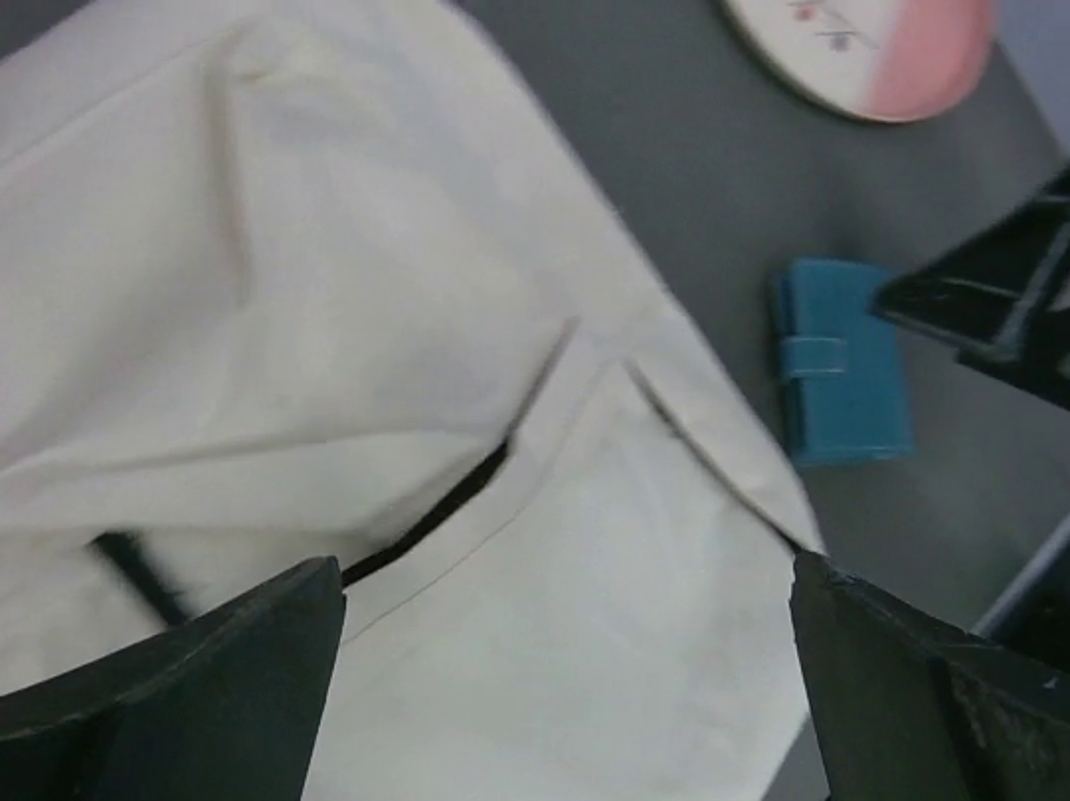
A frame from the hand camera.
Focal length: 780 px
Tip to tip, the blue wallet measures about 10.7cm.
